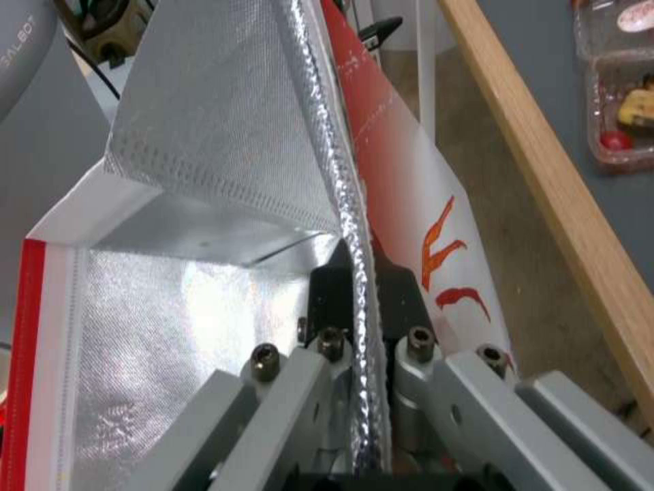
Looking at this photo, would you say the spot at pixel <550, 33> is nearer to the camera than the spot at pixel <617, 382>?
=> yes
Range to the spot at pixel <609, 369>? [metres]
=> 0.82
What's the camera's distance to the spot at pixel <615, 127>? [metres]
=> 0.29
Estimate the distance from the camera to the spot at pixel <621, 181>. [metres]
=> 0.28
farther from camera: the spot at pixel <452, 60> or the spot at pixel <593, 173>?
=> spot at pixel <452, 60>
If you stretched a string from the spot at pixel <609, 369> straight to the spot at pixel <615, 127>, how long would it be? [metres]
=> 0.77
